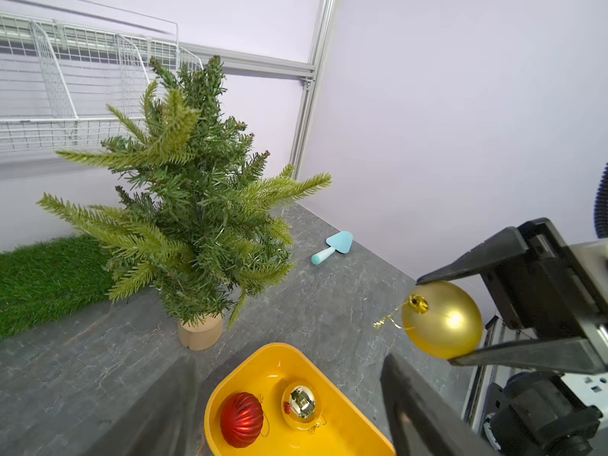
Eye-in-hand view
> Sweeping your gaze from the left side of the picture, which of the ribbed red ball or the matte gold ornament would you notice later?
The matte gold ornament
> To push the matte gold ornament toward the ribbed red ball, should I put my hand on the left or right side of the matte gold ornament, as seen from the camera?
Right
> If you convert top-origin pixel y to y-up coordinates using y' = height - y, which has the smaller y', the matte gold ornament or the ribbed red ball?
The ribbed red ball
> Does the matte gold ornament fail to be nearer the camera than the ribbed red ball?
No
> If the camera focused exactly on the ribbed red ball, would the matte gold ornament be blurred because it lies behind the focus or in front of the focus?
In front of the focus
